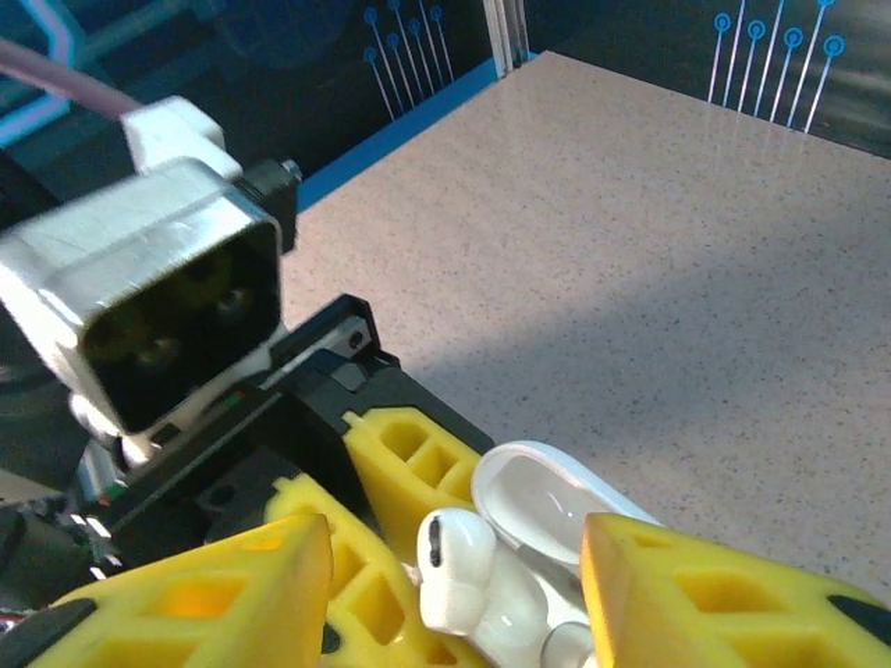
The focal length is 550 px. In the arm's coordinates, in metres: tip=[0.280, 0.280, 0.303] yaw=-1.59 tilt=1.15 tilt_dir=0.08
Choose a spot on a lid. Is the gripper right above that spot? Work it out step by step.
Lid: pixel (536, 494)
Where the gripper would land: (468, 560)
Offset right in the image ≈ 0.014 m
Offset up in the image ≈ 0.014 m
Image right, in the arm's axes = (cos(yaw), sin(yaw)) = (cos(-1.59), sin(-1.59)) = (-0.019, -1.000)
Image up, in the arm's axes = (-sin(yaw), cos(yaw)) = (1.000, -0.019)
Move = offset right × image right + offset up × image up = 0.014 × (-0.019, -1.000) + 0.014 × (1.000, -0.019) = (0.014, -0.014) m
Goal = tip + move = (0.280, 0.280) + (0.014, -0.014) = (0.294, 0.266) m
Length of the move = √(0.014² + (-0.014)²) = 0.01980 m
Lined up (within 0.02 m)? 0.01980 < 0.02, so yes
